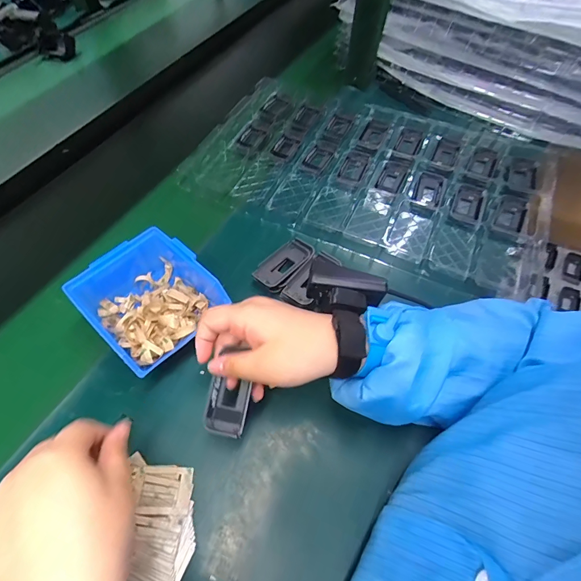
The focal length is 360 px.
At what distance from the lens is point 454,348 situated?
0.31m

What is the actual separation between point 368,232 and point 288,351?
0.27 metres

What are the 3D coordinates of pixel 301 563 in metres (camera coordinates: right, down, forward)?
(0.009, 0.234, 0.301)

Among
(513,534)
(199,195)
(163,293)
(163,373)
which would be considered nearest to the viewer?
(513,534)

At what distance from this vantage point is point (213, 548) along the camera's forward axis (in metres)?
0.30

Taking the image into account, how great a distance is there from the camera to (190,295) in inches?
16.46

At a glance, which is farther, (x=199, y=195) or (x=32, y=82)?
(x=32, y=82)

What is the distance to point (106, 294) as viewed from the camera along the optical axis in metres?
0.41

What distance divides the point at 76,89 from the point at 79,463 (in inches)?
34.44

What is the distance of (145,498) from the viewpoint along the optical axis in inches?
12.28

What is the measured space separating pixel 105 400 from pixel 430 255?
0.42 metres

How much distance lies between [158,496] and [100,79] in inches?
34.90

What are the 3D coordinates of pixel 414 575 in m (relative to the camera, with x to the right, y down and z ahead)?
(0.076, 0.176, 0.219)

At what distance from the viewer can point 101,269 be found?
1.275 feet

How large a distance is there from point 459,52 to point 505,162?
18.7 centimetres

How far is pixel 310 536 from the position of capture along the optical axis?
311mm

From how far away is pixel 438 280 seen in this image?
46.4cm

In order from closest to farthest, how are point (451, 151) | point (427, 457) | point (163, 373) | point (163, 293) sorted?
1. point (427, 457)
2. point (163, 373)
3. point (163, 293)
4. point (451, 151)

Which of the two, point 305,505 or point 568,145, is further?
point 568,145

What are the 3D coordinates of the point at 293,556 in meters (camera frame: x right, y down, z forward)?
(0.002, 0.230, 0.303)

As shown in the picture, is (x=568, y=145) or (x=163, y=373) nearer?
(x=163, y=373)

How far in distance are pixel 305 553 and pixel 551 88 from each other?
683 mm

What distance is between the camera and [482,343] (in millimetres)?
324
